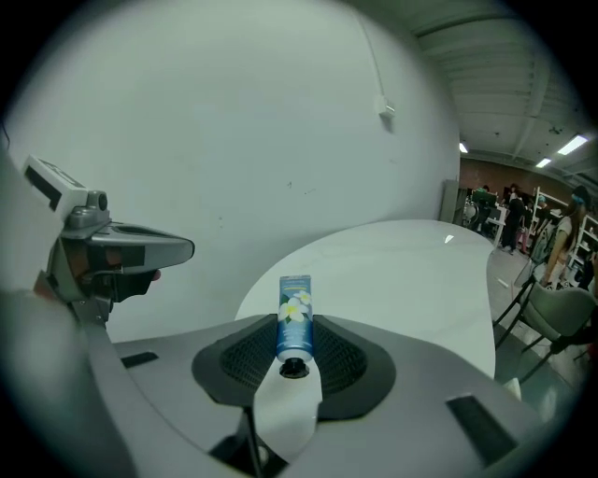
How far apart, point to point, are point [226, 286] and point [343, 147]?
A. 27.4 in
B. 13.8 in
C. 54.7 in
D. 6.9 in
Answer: A.
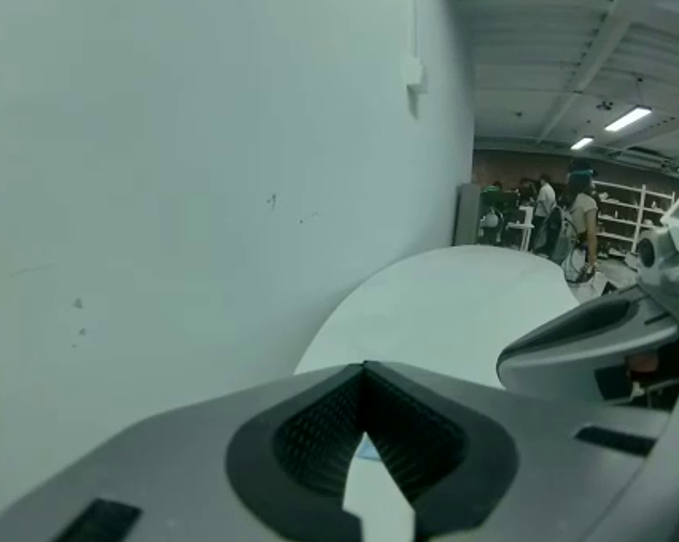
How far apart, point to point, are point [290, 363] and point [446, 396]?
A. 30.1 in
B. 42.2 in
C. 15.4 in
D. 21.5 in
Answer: C.
